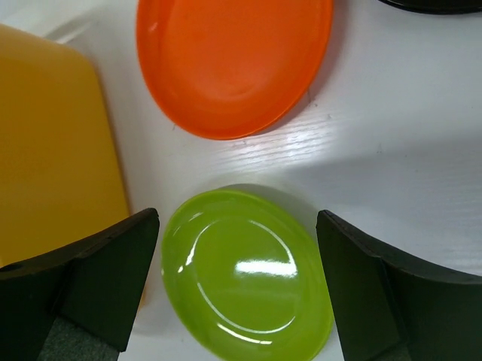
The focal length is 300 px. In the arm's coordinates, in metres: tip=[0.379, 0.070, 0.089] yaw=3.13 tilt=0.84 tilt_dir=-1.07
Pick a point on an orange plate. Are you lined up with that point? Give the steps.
Orange plate: at (228, 64)
Spot straight below the gripper: (287, 191)
Gap right in the image ≈ -0.043 m
Gap up in the image ≈ 0.089 m
Image right, in the arm's axes = (cos(yaw), sin(yaw)) = (cos(3.13), sin(3.13)) = (-1.000, 0.012)
Image up, in the arm's axes = (-sin(yaw), cos(yaw)) = (-0.012, -1.000)
Move = gap right × image right + gap up × image up = -0.043 × (-1.000, 0.012) + 0.089 × (-0.012, -1.000) = (0.042, -0.090) m
Target = tip + move = (0.379, 0.070) + (0.042, -0.090) = (0.421, -0.020) m
Length of the move = √(0.042² + (-0.090)²) = 0.099 m
Lined up (within 0.02 m)? 0.099 ≥ 0.02, so no
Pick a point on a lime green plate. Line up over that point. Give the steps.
Lime green plate: at (245, 282)
Spot straight below the gripper: (287, 191)
Gap right in the image ≈ -0.031 m
Gap up in the image ≈ -0.075 m
Image right, in the arm's axes = (cos(yaw), sin(yaw)) = (cos(3.13), sin(3.13)) = (-1.000, 0.012)
Image up, in the arm's axes = (-sin(yaw), cos(yaw)) = (-0.012, -1.000)
Move = gap right × image right + gap up × image up = -0.031 × (-1.000, 0.012) + (-0.075) × (-0.012, -1.000) = (0.032, 0.075) m
Target = tip + move = (0.379, 0.070) + (0.032, 0.075) = (0.411, 0.145) m
Length of the move = √(0.032² + 0.075²) = 0.082 m
Lined up to begin with (within 0.02 m)? 0.082 ≥ 0.02, so no
